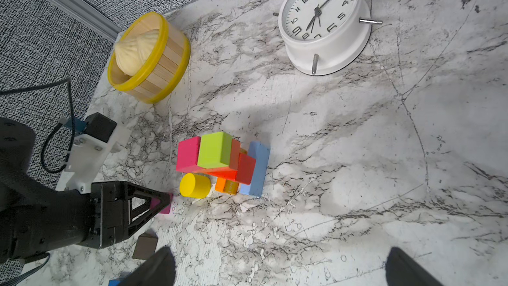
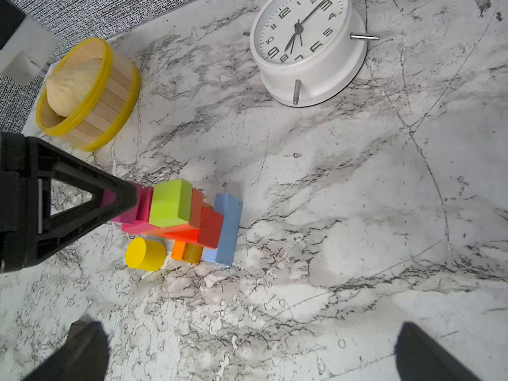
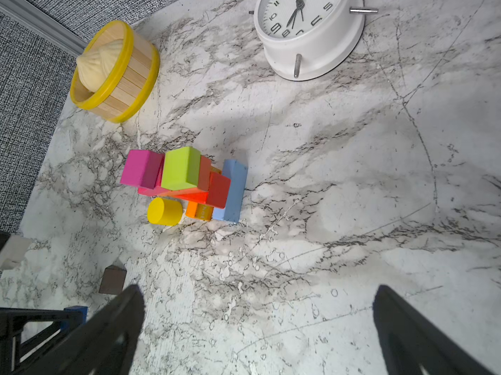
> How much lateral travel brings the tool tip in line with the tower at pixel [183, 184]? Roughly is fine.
6 cm left
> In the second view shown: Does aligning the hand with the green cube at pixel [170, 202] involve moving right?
no
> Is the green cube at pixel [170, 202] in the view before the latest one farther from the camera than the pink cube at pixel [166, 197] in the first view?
no
